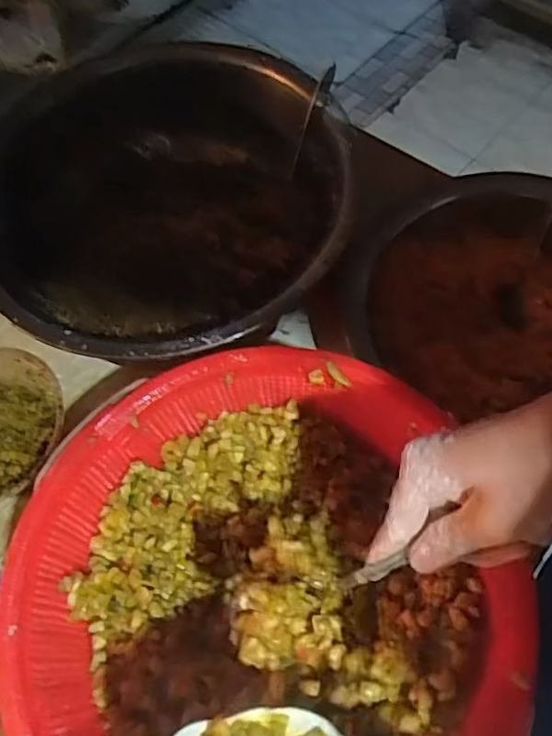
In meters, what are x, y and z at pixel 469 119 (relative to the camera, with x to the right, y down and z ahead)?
(0.536, -0.690, 1.706)

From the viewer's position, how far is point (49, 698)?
1.282 ft

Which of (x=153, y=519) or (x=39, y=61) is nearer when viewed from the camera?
(x=153, y=519)

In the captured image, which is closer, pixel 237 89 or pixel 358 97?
pixel 237 89

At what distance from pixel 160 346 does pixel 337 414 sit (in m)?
0.146

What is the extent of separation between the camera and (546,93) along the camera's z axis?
5.625 ft

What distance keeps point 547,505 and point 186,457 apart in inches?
11.00

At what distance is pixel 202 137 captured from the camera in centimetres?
67.2

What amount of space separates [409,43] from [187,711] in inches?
76.42

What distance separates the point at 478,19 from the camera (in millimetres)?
1755

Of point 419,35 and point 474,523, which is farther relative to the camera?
point 419,35

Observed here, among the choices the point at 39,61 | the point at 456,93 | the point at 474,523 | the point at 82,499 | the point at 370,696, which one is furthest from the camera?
the point at 456,93

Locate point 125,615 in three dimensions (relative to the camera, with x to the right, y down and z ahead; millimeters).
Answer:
(-108, 178, 453)

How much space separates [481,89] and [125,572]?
1.741 metres

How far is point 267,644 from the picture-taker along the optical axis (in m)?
0.341

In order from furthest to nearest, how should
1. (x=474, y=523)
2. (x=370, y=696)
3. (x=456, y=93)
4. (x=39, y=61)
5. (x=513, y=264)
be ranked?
1. (x=456, y=93)
2. (x=39, y=61)
3. (x=513, y=264)
4. (x=370, y=696)
5. (x=474, y=523)

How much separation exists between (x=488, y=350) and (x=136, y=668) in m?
0.372

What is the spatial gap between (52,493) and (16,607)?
0.074 metres

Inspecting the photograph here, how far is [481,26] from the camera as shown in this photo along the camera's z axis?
176.7 centimetres

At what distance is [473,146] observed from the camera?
5.537ft

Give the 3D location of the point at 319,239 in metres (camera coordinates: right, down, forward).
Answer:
(0.039, -0.116, 0.555)

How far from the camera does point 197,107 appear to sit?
64.7cm

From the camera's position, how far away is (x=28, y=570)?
0.413 metres
